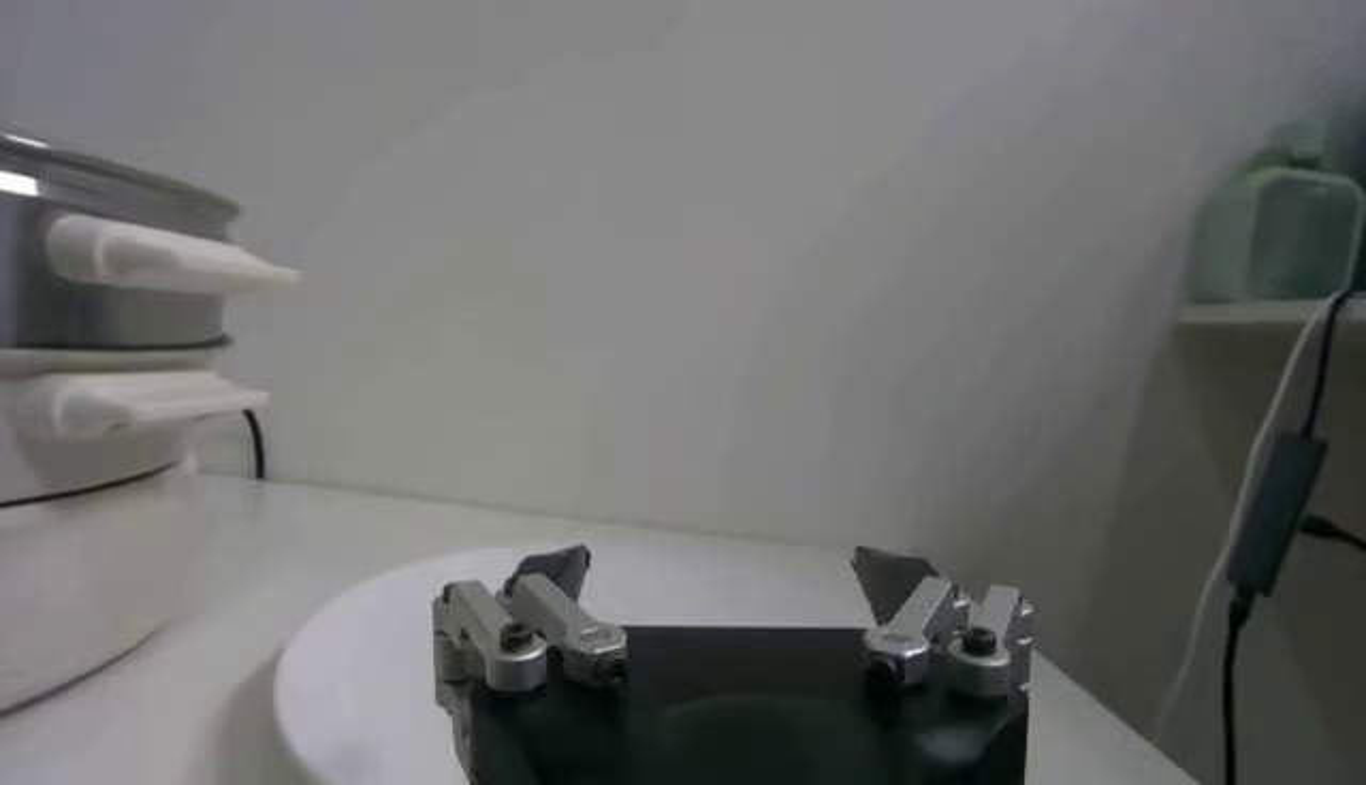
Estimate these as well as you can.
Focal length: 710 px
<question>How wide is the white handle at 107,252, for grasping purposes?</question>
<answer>about 1 inch</answer>
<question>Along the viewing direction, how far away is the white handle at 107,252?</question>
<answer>about 10 inches</answer>
